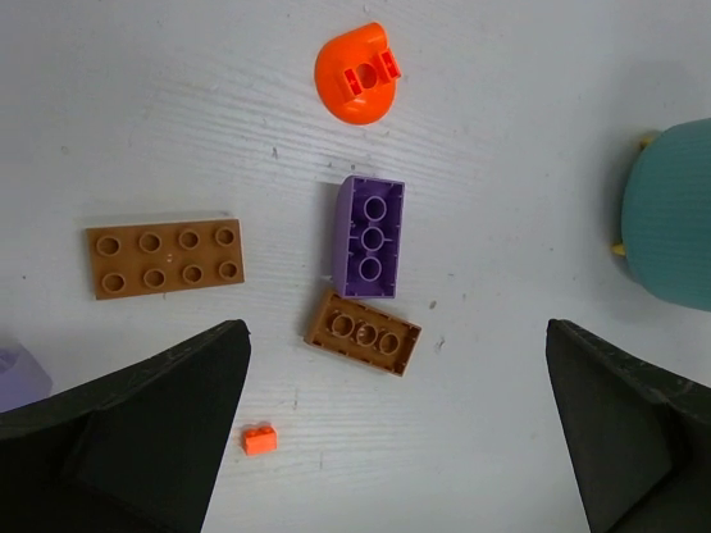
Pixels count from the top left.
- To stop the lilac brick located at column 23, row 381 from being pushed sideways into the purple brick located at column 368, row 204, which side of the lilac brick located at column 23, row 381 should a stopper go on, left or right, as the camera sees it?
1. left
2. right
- 2.
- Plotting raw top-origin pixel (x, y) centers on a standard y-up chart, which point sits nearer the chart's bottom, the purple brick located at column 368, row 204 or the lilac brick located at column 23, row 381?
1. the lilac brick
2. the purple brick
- 2.
